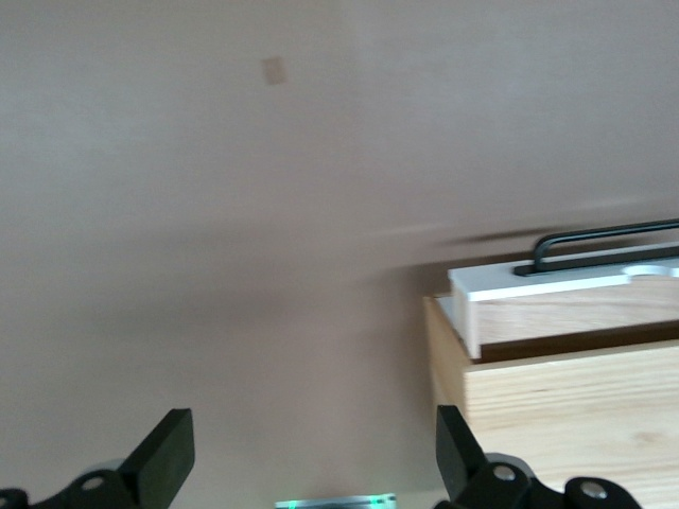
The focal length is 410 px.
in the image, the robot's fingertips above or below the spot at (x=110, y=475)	Above.
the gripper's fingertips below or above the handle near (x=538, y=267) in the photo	Below.
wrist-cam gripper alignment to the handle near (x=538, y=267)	Right: 204 mm, up: 32 mm.
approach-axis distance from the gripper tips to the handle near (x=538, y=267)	246 mm.
